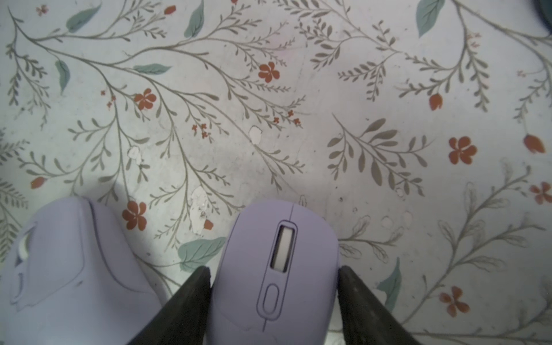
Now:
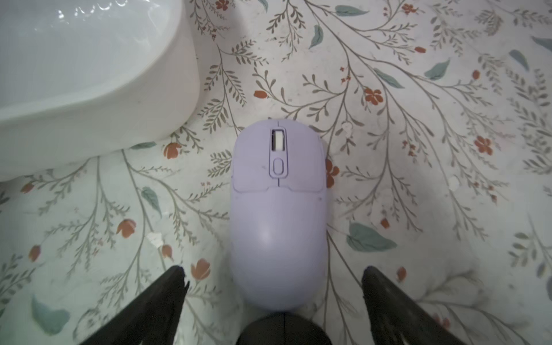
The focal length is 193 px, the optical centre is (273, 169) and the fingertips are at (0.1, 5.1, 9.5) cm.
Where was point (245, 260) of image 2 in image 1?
out of view
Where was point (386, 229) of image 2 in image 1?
[211, 229]
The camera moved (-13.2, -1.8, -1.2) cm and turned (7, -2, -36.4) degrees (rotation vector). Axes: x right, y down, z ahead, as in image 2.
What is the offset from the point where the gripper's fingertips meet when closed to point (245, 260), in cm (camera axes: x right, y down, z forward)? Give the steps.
Same point in image 1: out of view, so can't triangulate
Estimated depth: about 10.2 cm
Right of the camera: about -1.5 cm
Down from the camera: about 4.5 cm
Offset = (right, down, depth) - fingertips = (-1.5, 4.5, 10.2) - (0.1, 5.1, 9.5) = (-1.6, -0.6, 0.7) cm
If I closed now, would that point be between the fingertips? maybe
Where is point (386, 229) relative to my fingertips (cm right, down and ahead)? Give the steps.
Same point in image 1: (211, 229)
Lens distortion: small
With the camera's turn undone = (211, 229) rotated by (-7, 2, 36.4) degrees = (185, 205)
Disparity in x = 185 - 386 = -201 px
Pixels from centre = 185 - 273 = -88 px
Depth = (focal length * move right - pixels from centre * move ahead) / disparity = (193 * (-13.2) - (-88) * (-1.2)) / (-201) = (-2547.6 - 105.6) / (-201) = -2653.2 / (-201) = 13.2 cm
Right of the camera: about 7.8 cm
Down from the camera: about 3.8 cm
Offset = (right, down, depth) - fingertips = (7.8, 3.8, 13.2) - (0.1, 5.1, 9.5) = (7.7, -1.3, 3.7) cm
If I closed now, would that point be between the fingertips? no
